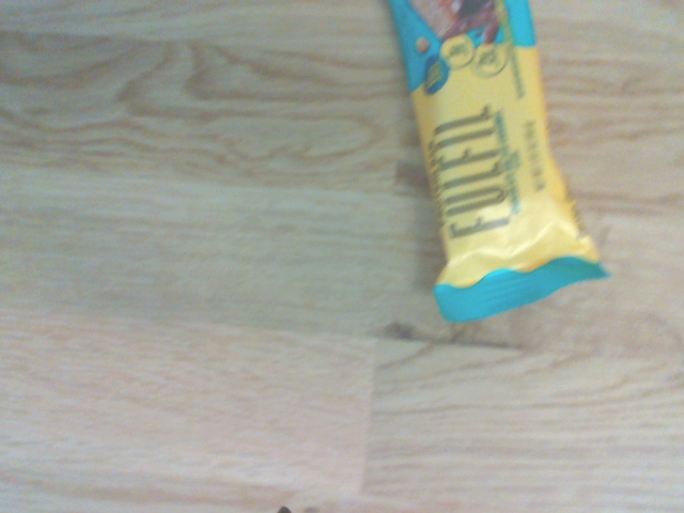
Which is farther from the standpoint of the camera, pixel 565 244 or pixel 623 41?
pixel 623 41

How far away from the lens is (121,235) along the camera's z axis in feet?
0.761

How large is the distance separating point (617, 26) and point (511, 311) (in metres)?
0.113

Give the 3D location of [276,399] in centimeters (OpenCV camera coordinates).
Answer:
(-2.4, 5.2, 22.8)

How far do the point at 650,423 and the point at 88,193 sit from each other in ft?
0.704

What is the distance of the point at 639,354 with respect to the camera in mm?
231

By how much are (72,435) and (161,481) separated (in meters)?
0.035

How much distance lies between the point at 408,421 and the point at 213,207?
103 mm

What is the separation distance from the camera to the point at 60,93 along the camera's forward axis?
0.239m

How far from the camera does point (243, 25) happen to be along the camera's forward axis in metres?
0.241

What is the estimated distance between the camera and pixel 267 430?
0.227m

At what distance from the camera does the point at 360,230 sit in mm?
232

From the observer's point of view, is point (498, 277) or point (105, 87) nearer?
point (498, 277)

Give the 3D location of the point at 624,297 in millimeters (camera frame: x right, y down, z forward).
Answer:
(100, 17, 232)

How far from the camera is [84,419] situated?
8.96 inches

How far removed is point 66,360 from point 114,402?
2.3 cm

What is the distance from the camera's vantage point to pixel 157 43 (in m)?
0.240

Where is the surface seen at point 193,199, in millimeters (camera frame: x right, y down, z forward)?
(-54, -18, 233)

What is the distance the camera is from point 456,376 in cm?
22.9
